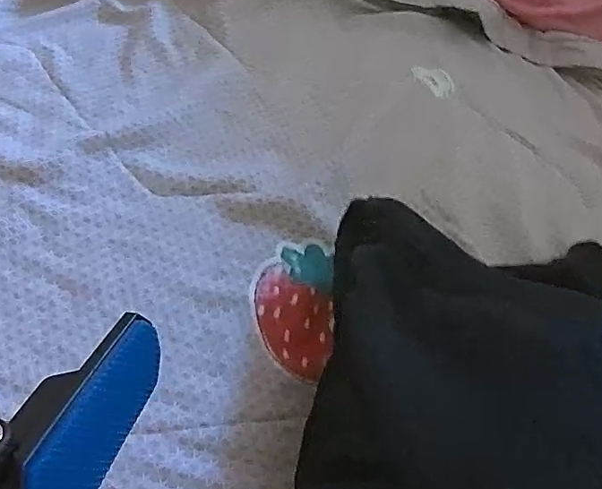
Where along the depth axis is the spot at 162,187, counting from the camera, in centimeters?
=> Seen from the camera, the spot at 162,187 lies at a depth of 25.9 cm.
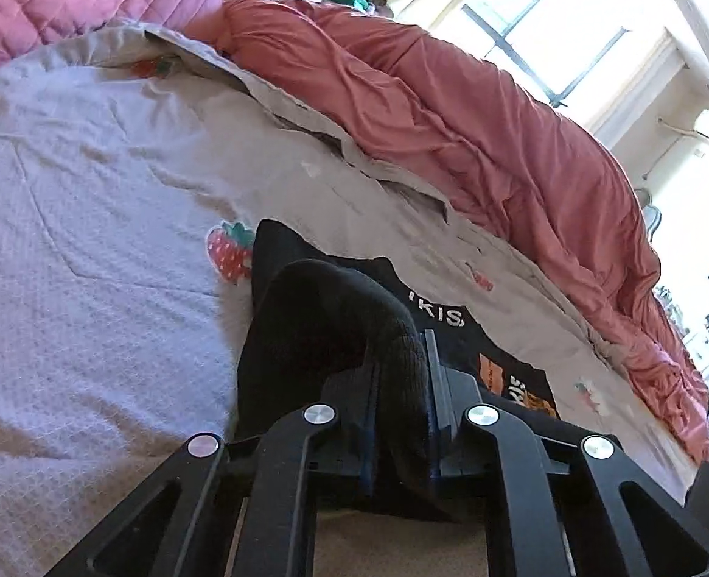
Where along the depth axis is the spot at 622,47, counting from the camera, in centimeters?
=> Seen from the camera, the spot at 622,47 lies at a depth of 248.4 cm.
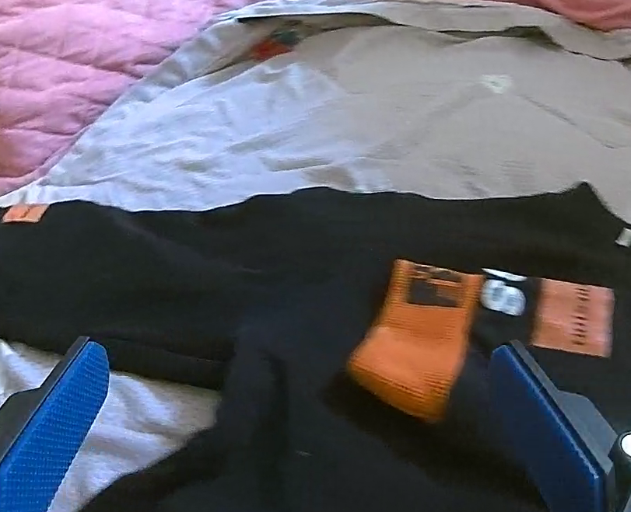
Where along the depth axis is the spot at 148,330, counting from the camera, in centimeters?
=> Seen from the camera, the spot at 148,330 lies at a depth of 26.8 cm.
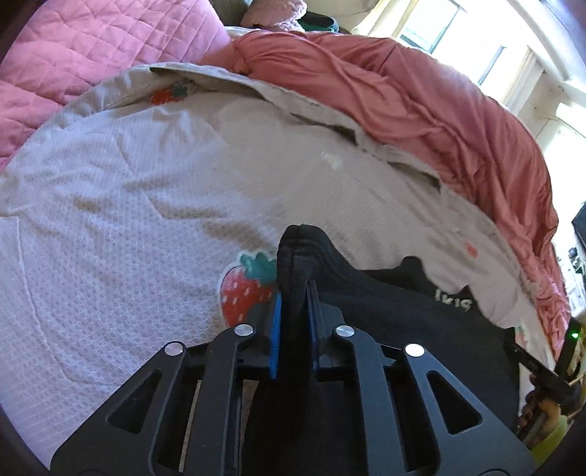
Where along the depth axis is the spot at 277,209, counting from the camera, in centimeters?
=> Seen from the camera, the spot at 277,209 lies at a depth of 19.9 cm.
